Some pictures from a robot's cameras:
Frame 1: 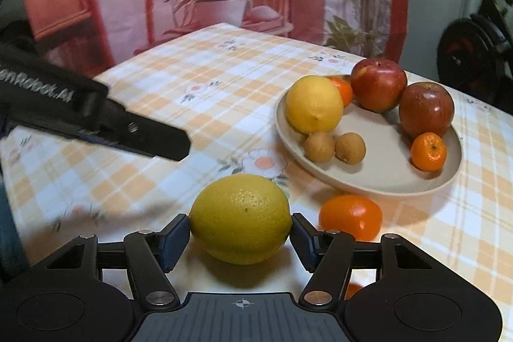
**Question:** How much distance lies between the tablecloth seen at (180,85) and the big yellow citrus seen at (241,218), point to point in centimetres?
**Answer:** The distance is about 29.8 centimeters.

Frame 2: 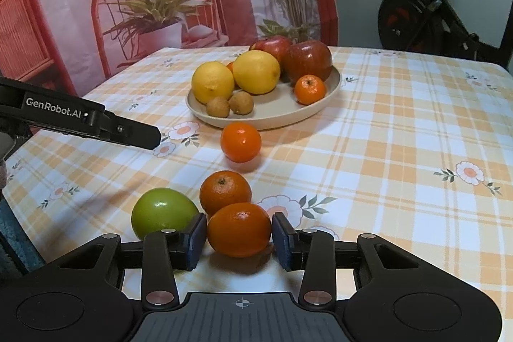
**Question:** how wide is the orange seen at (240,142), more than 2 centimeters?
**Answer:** Yep

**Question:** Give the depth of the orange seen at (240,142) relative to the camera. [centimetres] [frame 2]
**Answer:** 23.3 centimeters from the camera.

